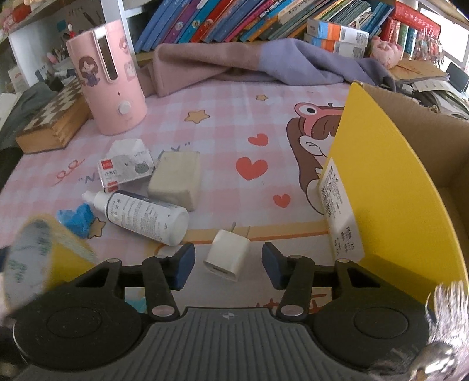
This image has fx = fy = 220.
**How wide is the white charger plug at (227, 255) from the gripper's point of view?**
About 1.0 inches, judging by the image.

**Which one's nearer, the yellow cardboard box at (390, 188) or the white charger plug at (227, 255)?**
Pretty sure it's the yellow cardboard box.

